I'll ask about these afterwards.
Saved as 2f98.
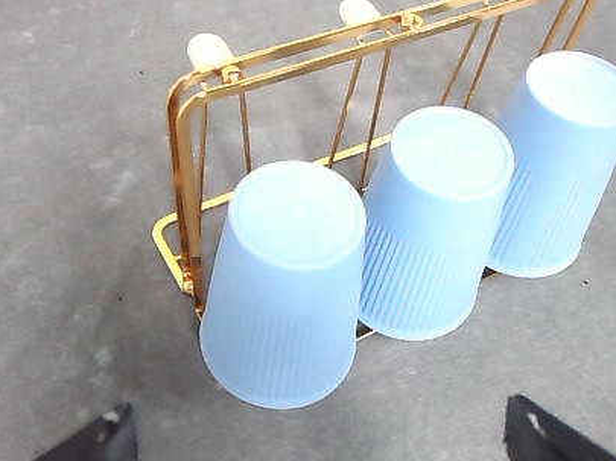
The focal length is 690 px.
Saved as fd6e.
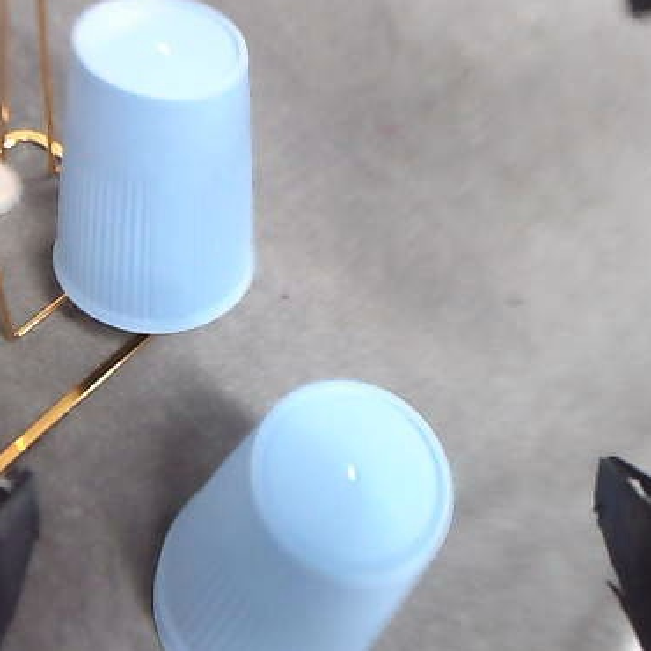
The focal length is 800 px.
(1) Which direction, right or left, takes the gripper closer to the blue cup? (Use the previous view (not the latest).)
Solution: Right.
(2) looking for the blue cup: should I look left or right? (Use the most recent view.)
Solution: Left.
